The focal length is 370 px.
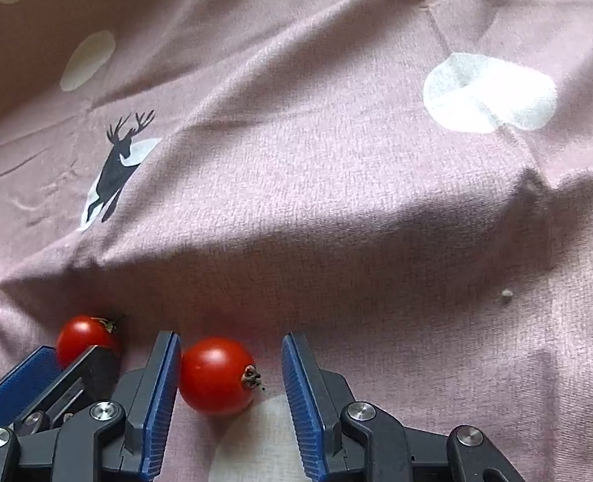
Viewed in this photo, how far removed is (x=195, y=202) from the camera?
0.137m

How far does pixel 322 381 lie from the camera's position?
93mm

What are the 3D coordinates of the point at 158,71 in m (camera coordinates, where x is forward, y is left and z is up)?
(0.218, 0.088, 0.115)

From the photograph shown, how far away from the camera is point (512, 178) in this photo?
0.100 m

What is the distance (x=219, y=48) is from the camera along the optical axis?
208 millimetres

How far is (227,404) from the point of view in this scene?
11.5 centimetres

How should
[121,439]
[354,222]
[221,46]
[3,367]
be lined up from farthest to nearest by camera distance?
[221,46] > [3,367] > [354,222] > [121,439]

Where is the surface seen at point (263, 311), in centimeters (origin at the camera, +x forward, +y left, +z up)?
(12.6, 1.1, -2.4)

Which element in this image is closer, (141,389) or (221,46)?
(141,389)

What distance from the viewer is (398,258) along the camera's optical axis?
11.1 cm

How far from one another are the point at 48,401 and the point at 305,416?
0.289 feet

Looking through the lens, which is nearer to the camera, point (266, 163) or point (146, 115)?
point (266, 163)

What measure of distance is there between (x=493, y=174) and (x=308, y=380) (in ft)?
0.271

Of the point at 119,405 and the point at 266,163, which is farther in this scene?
the point at 266,163

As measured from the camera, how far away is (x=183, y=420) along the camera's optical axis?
130 millimetres

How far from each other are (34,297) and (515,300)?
202mm

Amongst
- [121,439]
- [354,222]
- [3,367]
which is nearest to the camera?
[121,439]

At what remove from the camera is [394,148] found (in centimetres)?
13.4

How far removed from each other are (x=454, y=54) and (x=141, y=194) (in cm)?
16.6

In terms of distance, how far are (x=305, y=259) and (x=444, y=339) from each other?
54 mm

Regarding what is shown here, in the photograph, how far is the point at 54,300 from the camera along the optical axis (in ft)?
0.469

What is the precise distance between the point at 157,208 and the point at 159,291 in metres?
0.034

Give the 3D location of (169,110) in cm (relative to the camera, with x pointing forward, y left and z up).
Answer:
(20.3, 7.4, 7.9)
